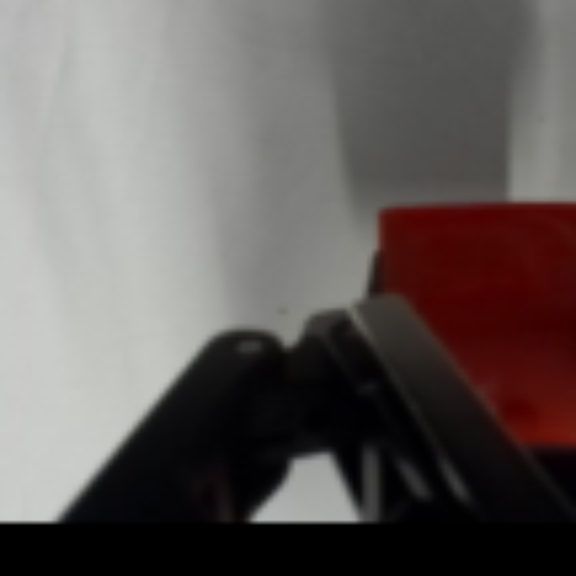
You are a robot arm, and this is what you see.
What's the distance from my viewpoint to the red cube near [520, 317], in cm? 11.5 centimeters
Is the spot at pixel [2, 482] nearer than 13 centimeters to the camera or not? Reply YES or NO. NO
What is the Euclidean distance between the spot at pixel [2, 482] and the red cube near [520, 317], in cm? 26.1 centimeters
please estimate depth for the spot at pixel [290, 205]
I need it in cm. 24.0 centimeters
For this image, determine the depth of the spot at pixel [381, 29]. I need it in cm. 21.1 centimeters
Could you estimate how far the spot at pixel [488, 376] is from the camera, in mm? 118 millimeters
